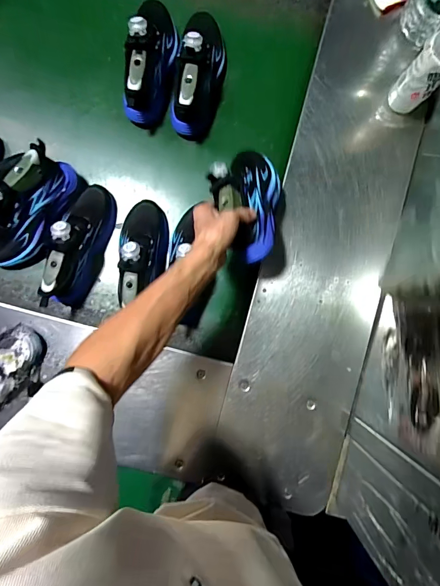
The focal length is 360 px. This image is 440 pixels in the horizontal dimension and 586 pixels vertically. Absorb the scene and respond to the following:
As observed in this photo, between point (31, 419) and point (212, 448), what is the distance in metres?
0.492

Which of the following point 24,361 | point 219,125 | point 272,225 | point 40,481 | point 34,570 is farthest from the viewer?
point 219,125

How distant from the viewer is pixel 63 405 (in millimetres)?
302

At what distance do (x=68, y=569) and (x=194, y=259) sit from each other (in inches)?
13.77

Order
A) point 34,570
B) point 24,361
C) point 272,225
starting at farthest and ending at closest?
point 24,361, point 272,225, point 34,570

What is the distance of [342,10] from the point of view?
2.347 ft

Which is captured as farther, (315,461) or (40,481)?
(315,461)

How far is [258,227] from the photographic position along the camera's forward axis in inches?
22.42

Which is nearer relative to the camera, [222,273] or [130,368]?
[130,368]

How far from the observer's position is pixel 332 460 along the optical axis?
2.300ft

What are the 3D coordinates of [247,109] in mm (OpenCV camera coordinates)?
(56, -373, 737)

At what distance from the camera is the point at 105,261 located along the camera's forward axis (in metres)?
0.751

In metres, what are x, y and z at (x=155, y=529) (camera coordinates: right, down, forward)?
(-0.045, 0.162, 0.249)

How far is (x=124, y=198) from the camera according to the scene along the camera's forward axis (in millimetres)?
733

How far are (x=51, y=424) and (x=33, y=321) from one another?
1.570 ft

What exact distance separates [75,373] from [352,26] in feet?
2.645

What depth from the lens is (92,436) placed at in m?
0.279

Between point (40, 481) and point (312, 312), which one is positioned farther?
point (312, 312)

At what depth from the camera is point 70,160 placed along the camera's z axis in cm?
69.8

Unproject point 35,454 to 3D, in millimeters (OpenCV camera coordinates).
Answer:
(-119, 104, 234)

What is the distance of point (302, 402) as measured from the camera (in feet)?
2.299

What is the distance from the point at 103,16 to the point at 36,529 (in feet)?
2.794

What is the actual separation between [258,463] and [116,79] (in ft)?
2.668
